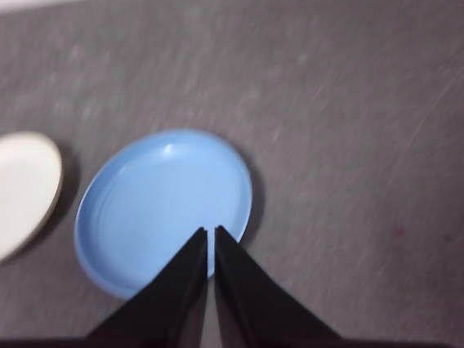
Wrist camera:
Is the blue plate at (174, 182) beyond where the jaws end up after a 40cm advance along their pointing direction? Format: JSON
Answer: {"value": false}
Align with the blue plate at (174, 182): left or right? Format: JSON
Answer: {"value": "left"}
